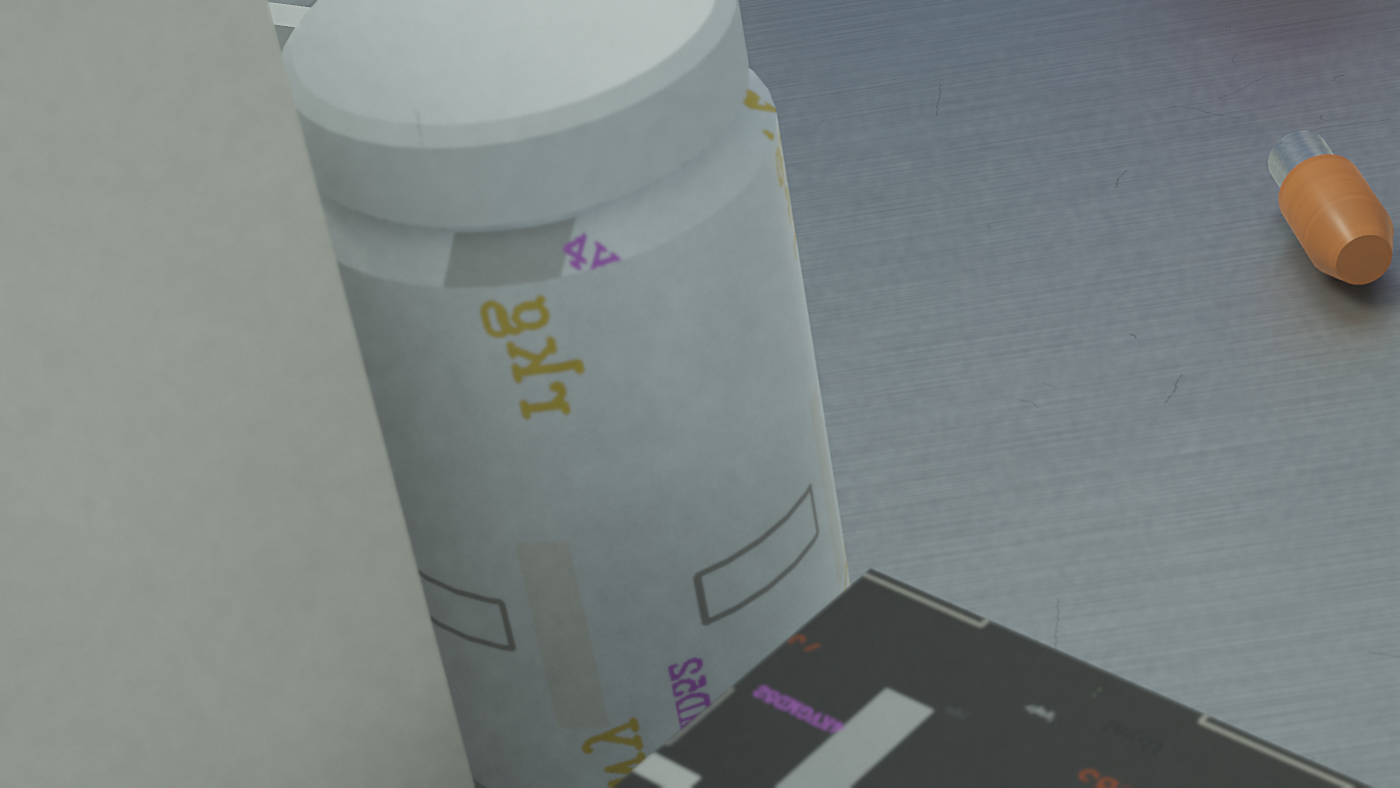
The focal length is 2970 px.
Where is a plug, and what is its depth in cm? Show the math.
Location: (1331, 209)
Endpoints: (1294, 231), (1367, 183)
Span in the image = sqrt((1367 - 1294)**2 + (231 - 183)**2) = 87 px
Physical span ~ 1.5 cm
Depth = focal length * physical span / span in the image = 2970 * 1.5 / 87 = 51.2 cm
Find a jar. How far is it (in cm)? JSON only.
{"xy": [577, 356], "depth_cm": 36.0}
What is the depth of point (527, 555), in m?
0.378
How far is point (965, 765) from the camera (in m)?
0.320
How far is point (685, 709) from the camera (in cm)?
39.4
